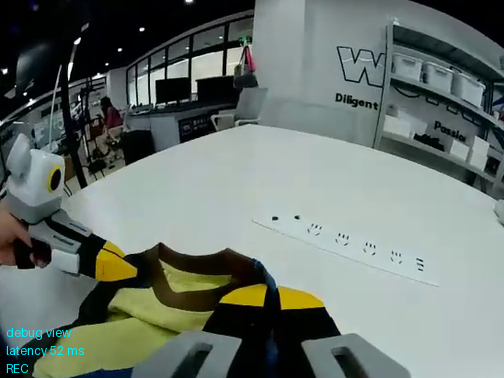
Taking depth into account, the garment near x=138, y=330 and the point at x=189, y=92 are 10.0 feet apart.
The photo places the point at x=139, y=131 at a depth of 6.8 feet.
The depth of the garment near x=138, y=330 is 0.4 feet.
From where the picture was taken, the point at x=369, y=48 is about 5.0 feet away.
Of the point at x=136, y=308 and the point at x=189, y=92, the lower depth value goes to the point at x=136, y=308.
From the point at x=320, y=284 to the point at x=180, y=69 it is 15.7 feet.
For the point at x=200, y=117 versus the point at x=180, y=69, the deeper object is the point at x=180, y=69.
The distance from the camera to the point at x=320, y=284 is 0.6 feet.
